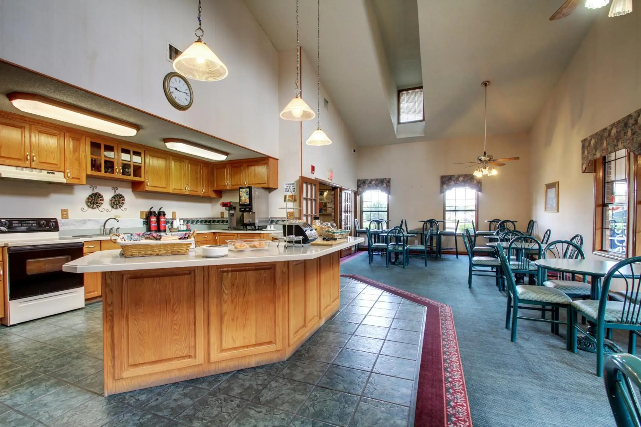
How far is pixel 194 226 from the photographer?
5430mm

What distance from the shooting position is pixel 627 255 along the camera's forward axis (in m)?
3.34

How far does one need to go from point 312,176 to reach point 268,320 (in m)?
3.94

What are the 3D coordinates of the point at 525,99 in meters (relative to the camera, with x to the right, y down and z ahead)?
(4.59, -2.56, 6.16)

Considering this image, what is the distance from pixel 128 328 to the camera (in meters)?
1.76

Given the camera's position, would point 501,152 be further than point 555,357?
Yes

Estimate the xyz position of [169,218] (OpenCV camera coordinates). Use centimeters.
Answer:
(-270, 10, 491)

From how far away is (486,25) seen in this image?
15.1ft

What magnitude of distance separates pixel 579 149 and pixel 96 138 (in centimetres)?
730

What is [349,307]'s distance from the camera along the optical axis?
3.41 m

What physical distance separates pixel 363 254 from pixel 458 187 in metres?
3.31

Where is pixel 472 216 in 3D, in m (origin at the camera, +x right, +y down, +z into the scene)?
(4.27, 0.09, 7.74)

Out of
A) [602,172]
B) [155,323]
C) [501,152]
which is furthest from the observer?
[501,152]

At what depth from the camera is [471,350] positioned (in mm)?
2311

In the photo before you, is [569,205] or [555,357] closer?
[555,357]

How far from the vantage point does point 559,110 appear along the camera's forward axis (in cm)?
539

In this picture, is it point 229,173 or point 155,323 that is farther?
point 229,173

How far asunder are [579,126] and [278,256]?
5583mm

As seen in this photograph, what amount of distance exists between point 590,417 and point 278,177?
4954mm

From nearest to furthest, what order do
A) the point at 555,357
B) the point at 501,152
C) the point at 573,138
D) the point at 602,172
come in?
1. the point at 555,357
2. the point at 602,172
3. the point at 573,138
4. the point at 501,152

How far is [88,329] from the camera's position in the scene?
2754 mm

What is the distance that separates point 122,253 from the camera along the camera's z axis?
180 cm

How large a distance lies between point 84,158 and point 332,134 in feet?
15.9
